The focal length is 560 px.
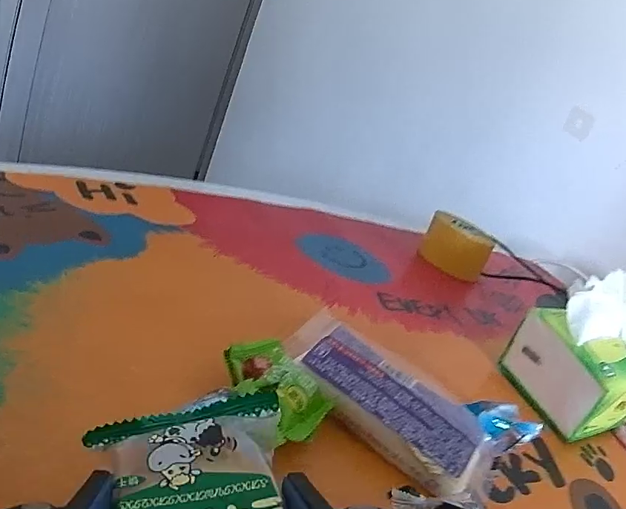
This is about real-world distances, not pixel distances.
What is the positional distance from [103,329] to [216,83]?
1.780 metres

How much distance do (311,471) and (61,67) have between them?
1.721m

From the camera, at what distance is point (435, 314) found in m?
0.476

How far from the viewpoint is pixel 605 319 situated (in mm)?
402

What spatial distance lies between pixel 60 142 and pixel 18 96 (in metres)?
0.226

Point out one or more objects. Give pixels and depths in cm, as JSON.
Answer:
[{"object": "grey door", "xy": [131, 7], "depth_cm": 161.8}]

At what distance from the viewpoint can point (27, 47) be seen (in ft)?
4.912

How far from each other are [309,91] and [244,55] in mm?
479

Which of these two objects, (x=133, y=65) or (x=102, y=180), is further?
(x=133, y=65)

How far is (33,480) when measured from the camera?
0.173 m

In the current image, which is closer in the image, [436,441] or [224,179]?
[436,441]

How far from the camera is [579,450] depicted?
0.369 meters

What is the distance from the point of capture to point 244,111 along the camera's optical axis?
1.844 metres

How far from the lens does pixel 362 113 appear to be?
136.0cm

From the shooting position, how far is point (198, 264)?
0.383 m

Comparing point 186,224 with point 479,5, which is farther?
point 479,5

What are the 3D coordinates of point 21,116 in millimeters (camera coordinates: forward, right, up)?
(1594, -916, 490)

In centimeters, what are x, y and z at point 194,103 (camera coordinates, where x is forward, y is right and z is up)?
(191.1, -40.2, 55.2)
